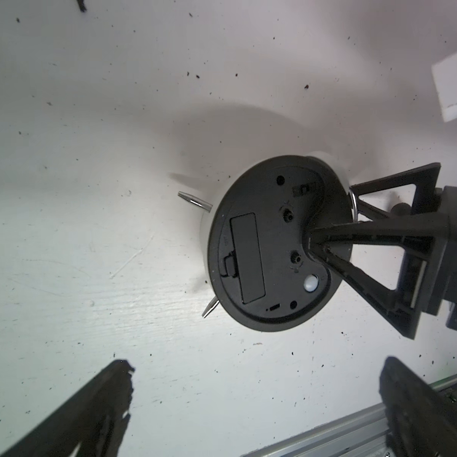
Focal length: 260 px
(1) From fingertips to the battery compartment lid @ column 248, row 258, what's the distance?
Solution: That's about 7.8 cm.
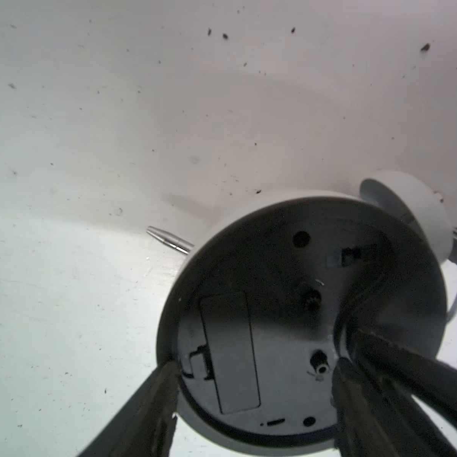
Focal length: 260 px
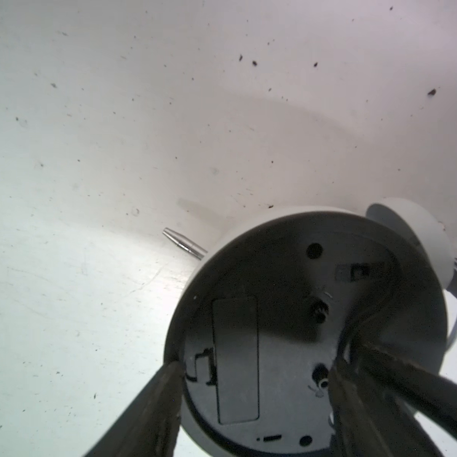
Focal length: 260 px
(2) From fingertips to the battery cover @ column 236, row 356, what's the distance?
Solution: Roughly 0.9 cm.
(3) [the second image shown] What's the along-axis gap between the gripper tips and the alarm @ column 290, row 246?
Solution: Roughly 1.4 cm.
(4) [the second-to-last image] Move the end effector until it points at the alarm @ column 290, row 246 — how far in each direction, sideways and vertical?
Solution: 1.2 cm right and 4.2 cm up in the gripper frame.
